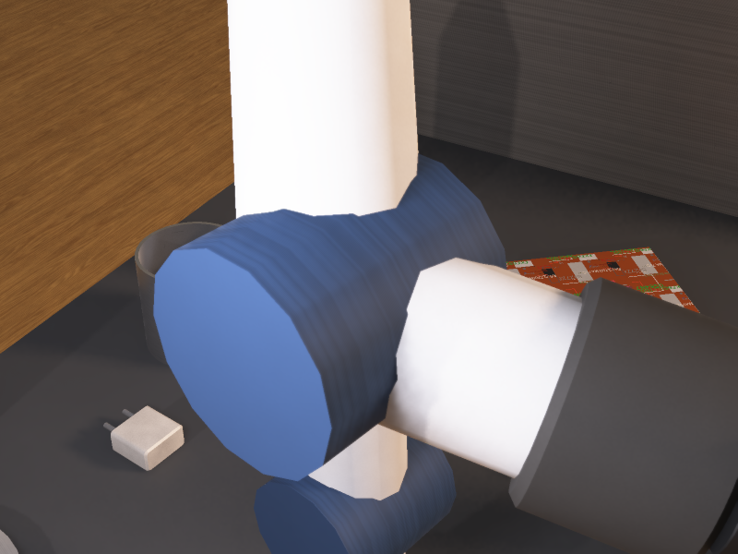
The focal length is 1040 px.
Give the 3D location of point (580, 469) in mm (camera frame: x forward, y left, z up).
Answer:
(279, -57, -52)

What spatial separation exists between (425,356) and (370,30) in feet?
0.320

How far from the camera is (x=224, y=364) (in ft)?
0.988

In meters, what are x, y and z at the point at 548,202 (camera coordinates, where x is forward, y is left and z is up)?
(1.092, -0.189, 0.078)

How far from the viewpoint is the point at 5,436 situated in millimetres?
793

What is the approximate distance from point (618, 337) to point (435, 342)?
5.0cm

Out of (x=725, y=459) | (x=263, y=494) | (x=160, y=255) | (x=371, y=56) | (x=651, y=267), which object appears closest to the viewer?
(x=725, y=459)

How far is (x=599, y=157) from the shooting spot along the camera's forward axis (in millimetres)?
1117

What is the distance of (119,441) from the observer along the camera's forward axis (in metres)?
0.766

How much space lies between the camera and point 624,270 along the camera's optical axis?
937 millimetres

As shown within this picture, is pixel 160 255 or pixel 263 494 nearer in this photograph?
pixel 263 494

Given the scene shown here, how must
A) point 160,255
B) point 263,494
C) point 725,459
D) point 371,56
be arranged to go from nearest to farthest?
1. point 725,459
2. point 371,56
3. point 263,494
4. point 160,255

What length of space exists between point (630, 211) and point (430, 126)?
26.0 cm

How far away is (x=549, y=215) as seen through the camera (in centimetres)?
107.0

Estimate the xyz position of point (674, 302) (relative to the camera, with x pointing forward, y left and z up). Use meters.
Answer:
(0.898, -0.265, -0.022)

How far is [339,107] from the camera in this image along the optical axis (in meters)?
0.299

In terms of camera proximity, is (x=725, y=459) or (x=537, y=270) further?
(x=537, y=270)

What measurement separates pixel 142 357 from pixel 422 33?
502 mm

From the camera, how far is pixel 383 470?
20.59 inches

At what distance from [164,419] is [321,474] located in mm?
288

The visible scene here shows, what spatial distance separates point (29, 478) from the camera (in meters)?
0.757

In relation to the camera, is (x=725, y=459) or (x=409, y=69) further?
(x=409, y=69)

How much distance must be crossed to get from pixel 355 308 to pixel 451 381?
0.035 m
